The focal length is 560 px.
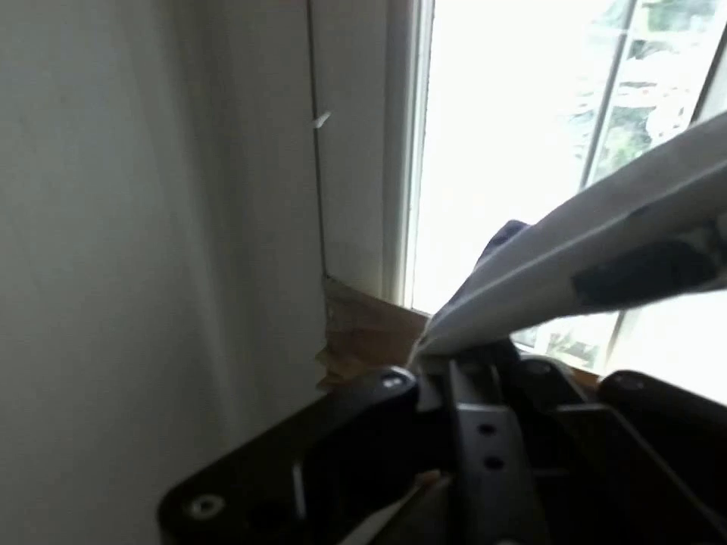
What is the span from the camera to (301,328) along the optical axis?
58.26 inches

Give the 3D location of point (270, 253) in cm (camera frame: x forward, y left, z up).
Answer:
(137.9, 23.0, 4.8)

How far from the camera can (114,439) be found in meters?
1.29

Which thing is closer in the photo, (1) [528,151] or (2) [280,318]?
(1) [528,151]

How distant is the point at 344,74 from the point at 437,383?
3.246ft

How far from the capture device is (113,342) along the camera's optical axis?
1.21 meters

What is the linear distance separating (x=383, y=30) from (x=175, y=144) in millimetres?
514

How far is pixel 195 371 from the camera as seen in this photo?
4.760ft

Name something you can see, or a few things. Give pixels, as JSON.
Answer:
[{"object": "bright window", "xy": [507, 113]}]

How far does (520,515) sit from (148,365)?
4.446 ft

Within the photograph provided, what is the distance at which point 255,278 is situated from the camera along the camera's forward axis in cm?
145.5

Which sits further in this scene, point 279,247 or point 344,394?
point 279,247

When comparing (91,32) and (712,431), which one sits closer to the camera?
(712,431)

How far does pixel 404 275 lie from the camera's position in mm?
1261

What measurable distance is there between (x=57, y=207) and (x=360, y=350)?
0.72 m

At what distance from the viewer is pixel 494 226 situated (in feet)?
3.87

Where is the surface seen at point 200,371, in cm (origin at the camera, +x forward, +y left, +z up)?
(146.8, 43.0, -26.1)

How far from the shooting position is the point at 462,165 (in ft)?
3.75
